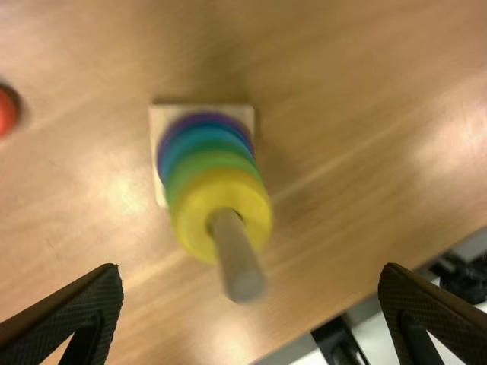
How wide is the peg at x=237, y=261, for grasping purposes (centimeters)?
1.4 cm
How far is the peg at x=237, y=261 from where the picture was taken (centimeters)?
10.2 cm
